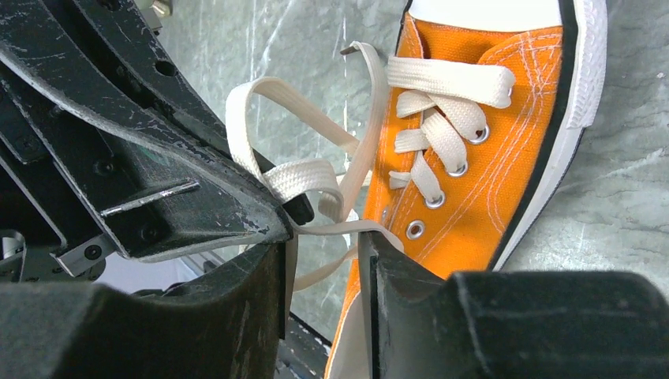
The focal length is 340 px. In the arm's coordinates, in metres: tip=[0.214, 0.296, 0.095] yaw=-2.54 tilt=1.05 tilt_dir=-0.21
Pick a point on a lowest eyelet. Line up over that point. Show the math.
Lowest eyelet: at (416, 227)
Going straight down, the gripper lands at: (380, 217)
Offset right in the picture ≈ 0.024 m
Offset up in the picture ≈ 0.001 m
Picture right, in the arm's axes = (cos(yaw), sin(yaw)) = (cos(-2.54), sin(-2.54)) = (-0.824, -0.566)
Picture up, in the arm's axes = (-sin(yaw), cos(yaw)) = (0.566, -0.824)
Move = offset right × picture right + offset up × picture up = 0.024 × (-0.824, -0.566) + 0.001 × (0.566, -0.824) = (-0.019, -0.014) m
New position = tip + move = (0.214, 0.296) + (-0.019, -0.014) = (0.195, 0.282) m
Length of the move = √((-0.019)² + (-0.014)²) = 0.024 m
Lined up before moving (within 0.02 m)? 0.024 ≥ 0.02, so no
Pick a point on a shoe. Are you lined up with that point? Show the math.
Shoe: at (481, 130)
Going straight down, the gripper lands at: (380, 217)
Offset right in the picture ≈ 0.044 m
Offset up in the picture ≈ 0.043 m
Picture right, in the arm's axes = (cos(yaw), sin(yaw)) = (cos(-2.54), sin(-2.54)) = (-0.824, -0.566)
Picture up, in the arm's axes = (-sin(yaw), cos(yaw)) = (0.566, -0.824)
Move = offset right × picture right + offset up × picture up = 0.044 × (-0.824, -0.566) + 0.043 × (0.566, -0.824) = (-0.012, -0.060) m
New position = tip + move = (0.214, 0.296) + (-0.012, -0.060) = (0.202, 0.236) m
Length of the move = √((-0.012)² + (-0.060)²) = 0.061 m
Lined up (within 0.02 m)? 0.061 ≥ 0.02, so no
